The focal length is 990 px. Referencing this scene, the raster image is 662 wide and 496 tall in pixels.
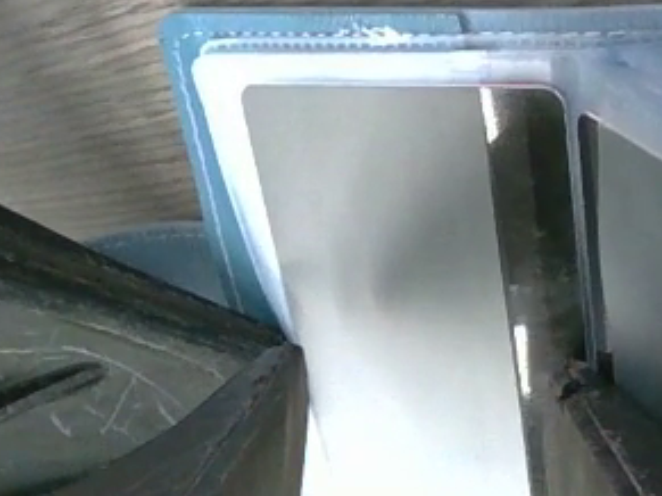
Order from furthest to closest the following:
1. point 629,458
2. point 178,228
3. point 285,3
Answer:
point 178,228, point 285,3, point 629,458

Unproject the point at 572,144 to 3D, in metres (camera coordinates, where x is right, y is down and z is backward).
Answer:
(0.032, -0.014, -0.128)

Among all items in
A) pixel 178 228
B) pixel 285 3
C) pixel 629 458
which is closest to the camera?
pixel 629 458

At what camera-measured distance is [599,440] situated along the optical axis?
106 millimetres

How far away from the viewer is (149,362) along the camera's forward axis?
0.17 meters

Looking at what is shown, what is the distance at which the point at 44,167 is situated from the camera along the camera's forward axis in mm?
213

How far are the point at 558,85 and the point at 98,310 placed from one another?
0.08 meters

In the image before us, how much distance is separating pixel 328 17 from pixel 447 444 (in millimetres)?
74

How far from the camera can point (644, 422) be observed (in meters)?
0.11

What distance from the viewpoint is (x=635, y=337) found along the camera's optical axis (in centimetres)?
12.4

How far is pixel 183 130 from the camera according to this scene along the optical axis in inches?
6.91

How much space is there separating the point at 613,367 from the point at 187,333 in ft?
0.23

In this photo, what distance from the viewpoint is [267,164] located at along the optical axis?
16.4 cm

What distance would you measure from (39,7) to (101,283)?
0.06 m

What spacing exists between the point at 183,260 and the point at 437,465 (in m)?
0.06

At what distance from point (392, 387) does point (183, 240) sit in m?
0.05

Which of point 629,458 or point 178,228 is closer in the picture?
point 629,458

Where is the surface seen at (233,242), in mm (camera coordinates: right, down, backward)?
(-17, -1, -178)

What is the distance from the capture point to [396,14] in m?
0.14

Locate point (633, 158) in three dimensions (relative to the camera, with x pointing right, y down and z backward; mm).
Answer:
(35, -11, -112)

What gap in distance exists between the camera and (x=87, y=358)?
6.44 inches
